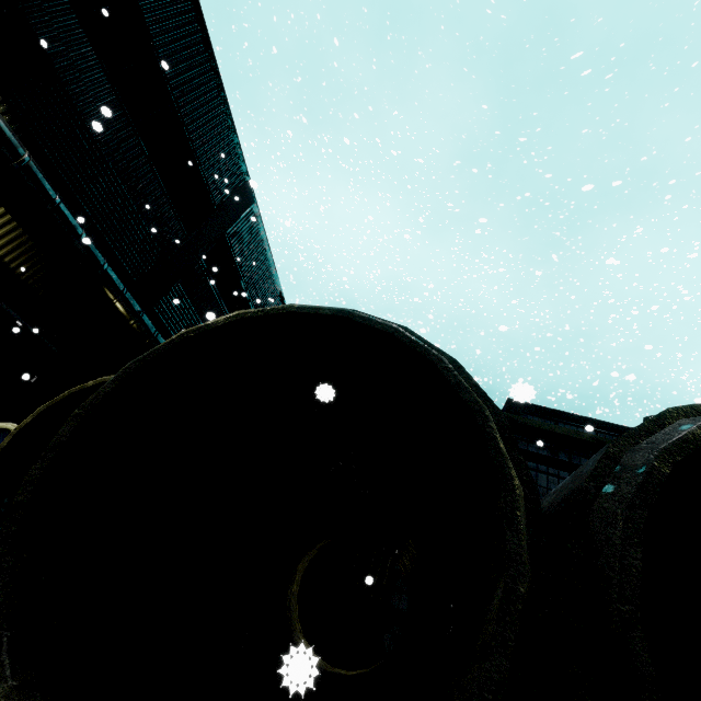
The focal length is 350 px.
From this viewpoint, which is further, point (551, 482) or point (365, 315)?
point (551, 482)

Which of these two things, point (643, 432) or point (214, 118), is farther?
point (214, 118)

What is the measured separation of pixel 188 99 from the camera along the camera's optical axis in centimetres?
1155

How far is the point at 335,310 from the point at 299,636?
17.6 ft

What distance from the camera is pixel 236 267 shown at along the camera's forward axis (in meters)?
15.9

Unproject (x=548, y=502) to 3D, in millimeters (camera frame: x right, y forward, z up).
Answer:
(990, 1755, -760)

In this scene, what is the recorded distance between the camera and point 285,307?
1881mm

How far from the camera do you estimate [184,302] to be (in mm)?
13383

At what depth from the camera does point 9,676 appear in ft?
3.41

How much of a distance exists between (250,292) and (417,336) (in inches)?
657

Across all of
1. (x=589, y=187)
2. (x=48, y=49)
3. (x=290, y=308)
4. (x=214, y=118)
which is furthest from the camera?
(x=214, y=118)

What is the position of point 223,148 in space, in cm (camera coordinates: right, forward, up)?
(-488, 1353, 780)

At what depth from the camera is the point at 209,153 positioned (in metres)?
12.9

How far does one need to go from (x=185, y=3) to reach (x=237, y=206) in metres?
6.06

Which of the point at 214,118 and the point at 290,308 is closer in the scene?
the point at 290,308

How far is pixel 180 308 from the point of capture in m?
13.2

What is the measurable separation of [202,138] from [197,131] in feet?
0.85

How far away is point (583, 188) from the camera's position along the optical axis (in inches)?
163

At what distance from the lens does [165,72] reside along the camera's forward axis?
416 inches

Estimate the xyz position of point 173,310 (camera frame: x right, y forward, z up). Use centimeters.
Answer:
(-653, 1295, 148)

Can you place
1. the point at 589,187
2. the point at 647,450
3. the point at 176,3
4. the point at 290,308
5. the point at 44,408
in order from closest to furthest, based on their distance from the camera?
the point at 647,450
the point at 290,308
the point at 44,408
the point at 589,187
the point at 176,3

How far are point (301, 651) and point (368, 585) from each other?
23.5 ft

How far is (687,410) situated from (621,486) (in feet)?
1.85
